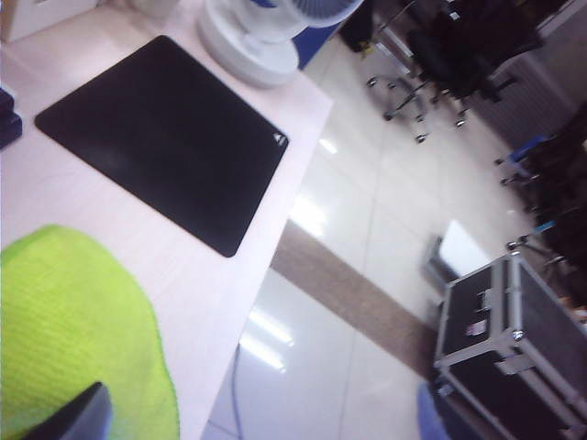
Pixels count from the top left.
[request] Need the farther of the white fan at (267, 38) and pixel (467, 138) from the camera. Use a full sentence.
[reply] Between the white fan at (267, 38) and pixel (467, 138), the greater distance from the camera belongs to pixel (467, 138).
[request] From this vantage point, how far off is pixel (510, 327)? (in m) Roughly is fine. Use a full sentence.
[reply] From where the picture was taken, pixel (510, 327) is about 1.6 m away.
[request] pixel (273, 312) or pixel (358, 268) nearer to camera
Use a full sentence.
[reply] Of pixel (273, 312) and pixel (358, 268), nearest the camera position is pixel (273, 312).
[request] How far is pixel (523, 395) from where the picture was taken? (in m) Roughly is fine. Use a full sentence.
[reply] Pixel (523, 395) has a depth from the camera of 1.7 m.
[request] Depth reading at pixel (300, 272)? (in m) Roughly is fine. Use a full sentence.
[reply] The photo places pixel (300, 272) at a depth of 1.8 m.
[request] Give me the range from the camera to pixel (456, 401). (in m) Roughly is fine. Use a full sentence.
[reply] Along the camera's viewing axis, pixel (456, 401) is 1.9 m out.
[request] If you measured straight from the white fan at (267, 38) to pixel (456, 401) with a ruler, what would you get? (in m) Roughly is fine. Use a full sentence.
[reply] Between the white fan at (267, 38) and pixel (456, 401), the distance is 1.8 m.
